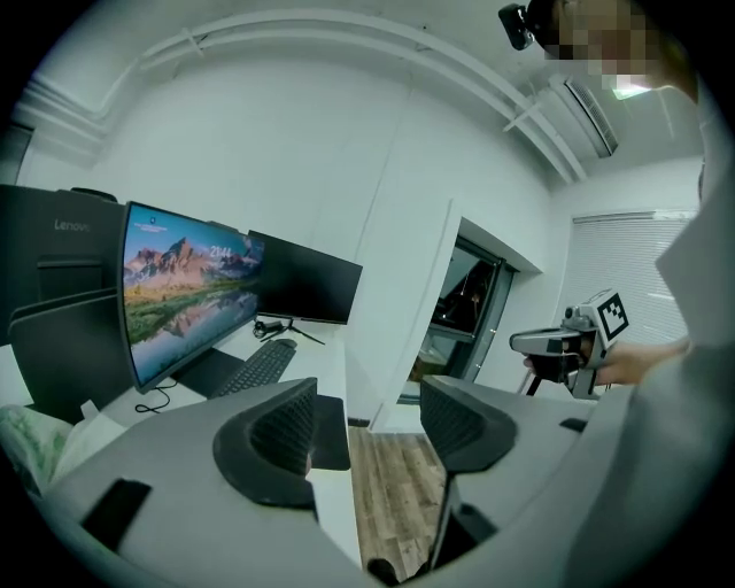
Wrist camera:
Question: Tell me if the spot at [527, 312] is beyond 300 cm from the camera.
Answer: No.

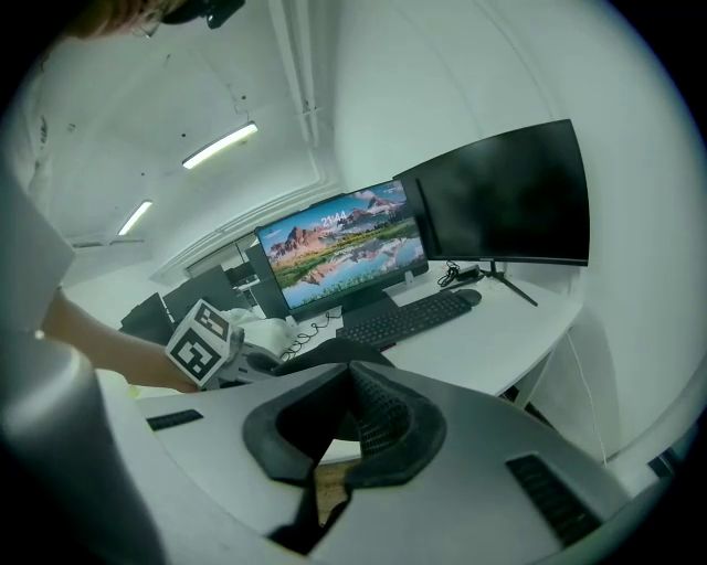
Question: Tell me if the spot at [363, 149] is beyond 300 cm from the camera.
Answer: No.

